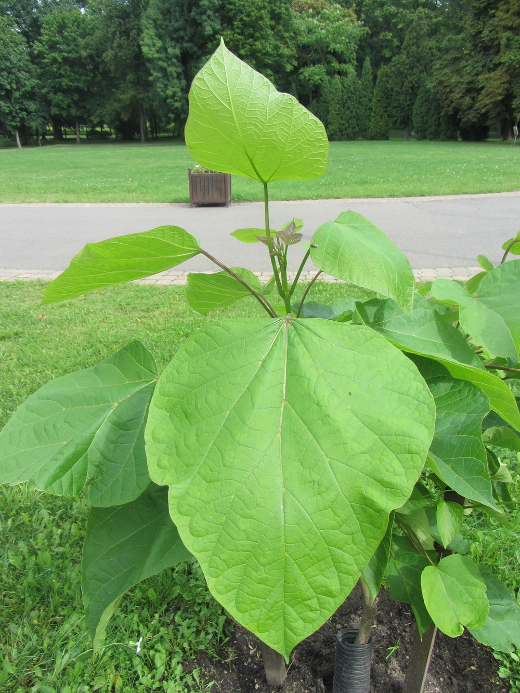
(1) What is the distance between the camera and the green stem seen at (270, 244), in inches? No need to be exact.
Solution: approx. 27 inches
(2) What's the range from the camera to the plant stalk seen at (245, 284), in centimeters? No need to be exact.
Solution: approx. 69 centimeters
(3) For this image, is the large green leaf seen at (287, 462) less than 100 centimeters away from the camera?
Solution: yep
